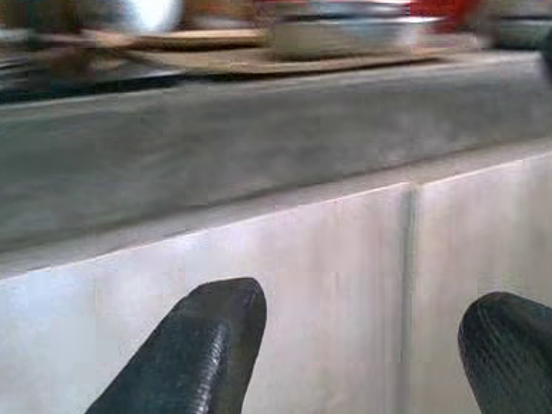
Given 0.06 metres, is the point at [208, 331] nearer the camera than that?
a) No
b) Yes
a
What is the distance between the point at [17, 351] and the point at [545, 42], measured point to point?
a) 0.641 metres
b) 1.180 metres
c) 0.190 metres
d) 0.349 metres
d
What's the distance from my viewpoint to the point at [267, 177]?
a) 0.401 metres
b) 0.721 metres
a
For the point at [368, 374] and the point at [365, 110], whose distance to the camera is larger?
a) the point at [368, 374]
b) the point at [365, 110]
a
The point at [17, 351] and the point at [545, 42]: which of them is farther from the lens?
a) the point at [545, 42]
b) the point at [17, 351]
b
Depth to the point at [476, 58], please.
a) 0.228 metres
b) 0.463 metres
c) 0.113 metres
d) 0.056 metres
b
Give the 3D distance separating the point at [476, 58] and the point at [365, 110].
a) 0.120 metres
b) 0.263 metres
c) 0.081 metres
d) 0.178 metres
a
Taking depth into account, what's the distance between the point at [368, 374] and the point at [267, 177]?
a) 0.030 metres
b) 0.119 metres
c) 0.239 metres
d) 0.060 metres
c
